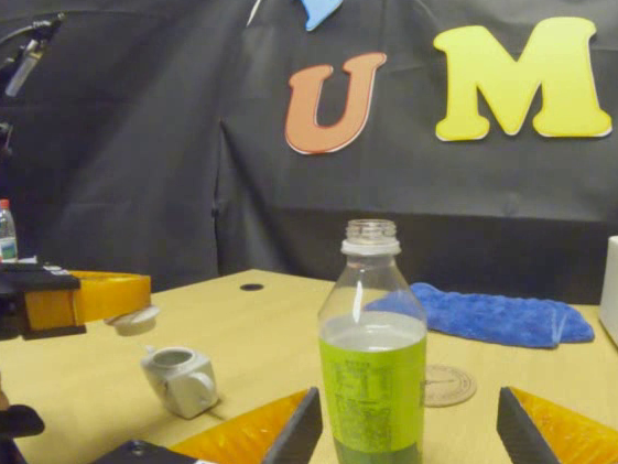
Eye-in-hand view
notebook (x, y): can't see any notebook
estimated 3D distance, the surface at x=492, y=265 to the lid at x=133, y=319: 538 mm
